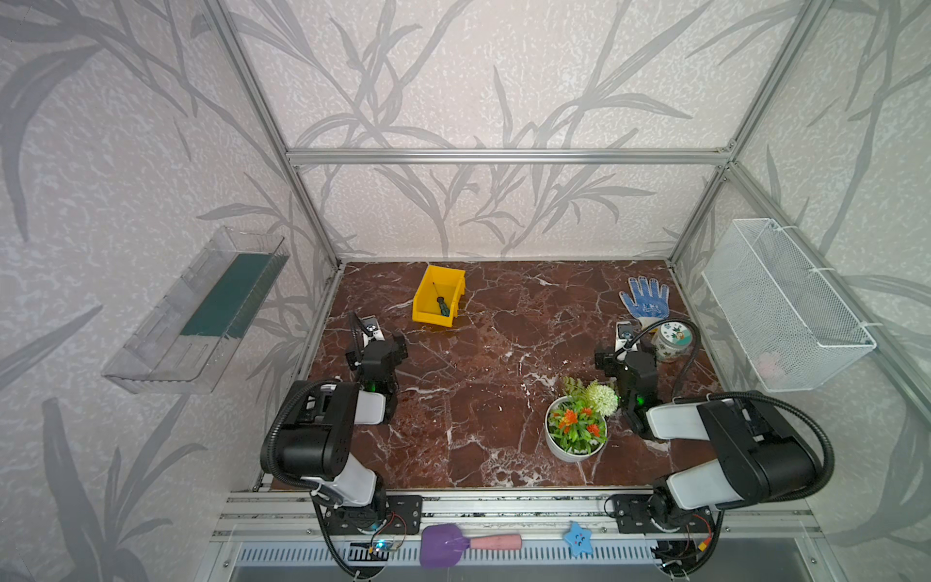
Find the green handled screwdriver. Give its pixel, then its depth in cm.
(444, 309), 106.9 cm
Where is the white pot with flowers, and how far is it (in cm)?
(575, 423), 69.0 cm
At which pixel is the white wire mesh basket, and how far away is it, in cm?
(798, 332), 63.8 cm
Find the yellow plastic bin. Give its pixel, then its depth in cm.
(436, 282), 116.9 cm
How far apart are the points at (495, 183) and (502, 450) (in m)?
0.73
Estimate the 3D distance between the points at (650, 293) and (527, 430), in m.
0.60
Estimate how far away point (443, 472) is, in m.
0.81
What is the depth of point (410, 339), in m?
1.03
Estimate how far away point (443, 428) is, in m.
0.88
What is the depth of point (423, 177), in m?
1.03
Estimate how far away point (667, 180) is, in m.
1.05
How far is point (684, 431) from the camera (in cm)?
59.1
